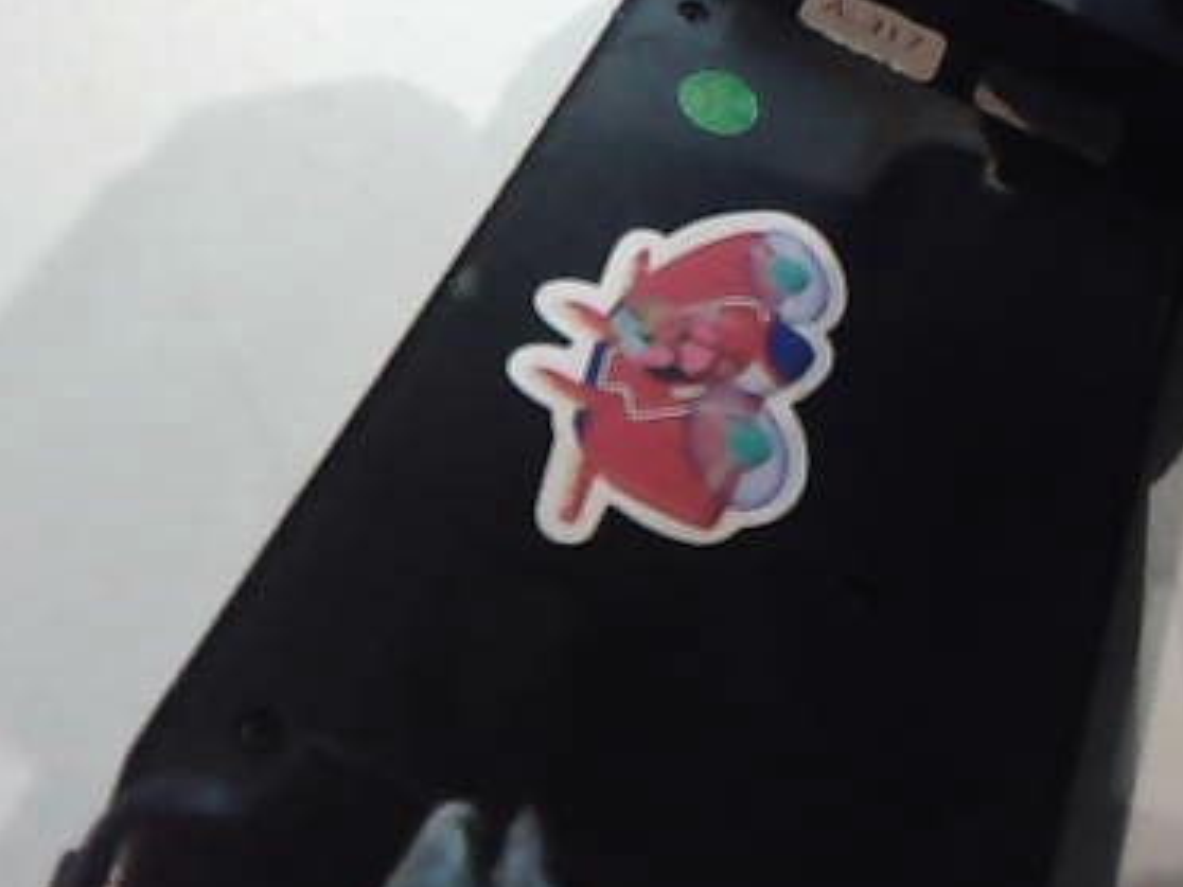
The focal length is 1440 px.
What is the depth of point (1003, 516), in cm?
15.6
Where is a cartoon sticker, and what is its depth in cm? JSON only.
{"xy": [685, 367], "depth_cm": 15.7}
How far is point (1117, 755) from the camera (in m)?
0.180
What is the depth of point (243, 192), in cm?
18.3
